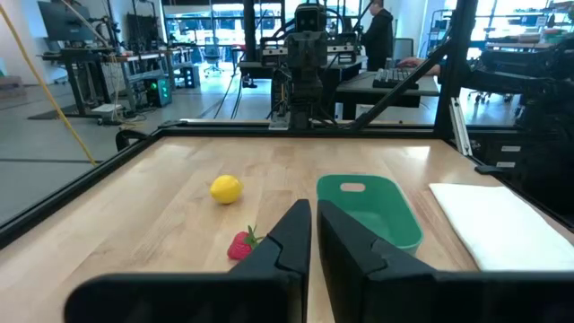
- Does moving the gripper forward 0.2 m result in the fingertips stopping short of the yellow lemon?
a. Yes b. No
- a
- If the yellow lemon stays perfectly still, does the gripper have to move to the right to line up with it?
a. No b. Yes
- a
